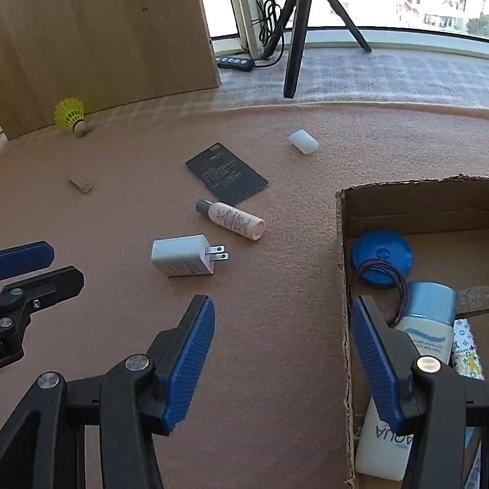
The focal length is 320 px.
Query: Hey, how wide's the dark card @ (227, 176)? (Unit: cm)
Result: 5.0 cm
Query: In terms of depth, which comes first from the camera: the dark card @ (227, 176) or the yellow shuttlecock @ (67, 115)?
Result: The dark card
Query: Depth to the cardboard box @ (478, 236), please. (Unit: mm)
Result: 252 mm
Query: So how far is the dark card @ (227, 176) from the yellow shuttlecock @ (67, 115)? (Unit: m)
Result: 0.344 m
